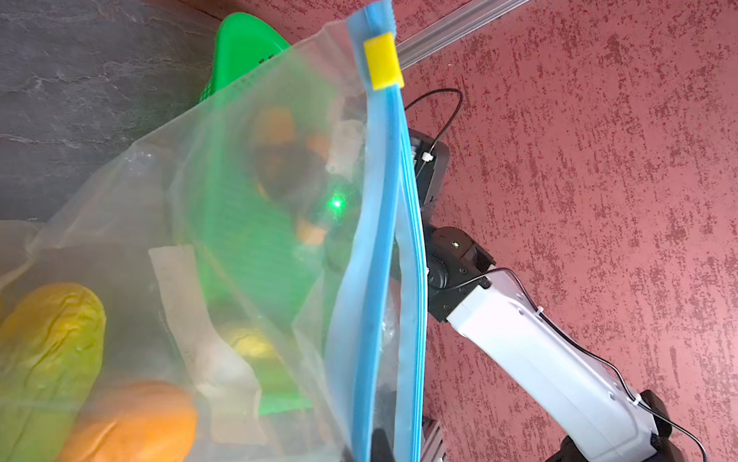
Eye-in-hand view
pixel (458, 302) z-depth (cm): 30.5
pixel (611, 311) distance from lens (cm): 57.1
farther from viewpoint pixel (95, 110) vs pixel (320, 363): pixel (95, 110)
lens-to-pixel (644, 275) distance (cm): 54.6
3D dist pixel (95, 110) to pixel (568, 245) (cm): 67.1
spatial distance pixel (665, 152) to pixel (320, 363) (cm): 64.7
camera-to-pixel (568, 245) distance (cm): 59.5
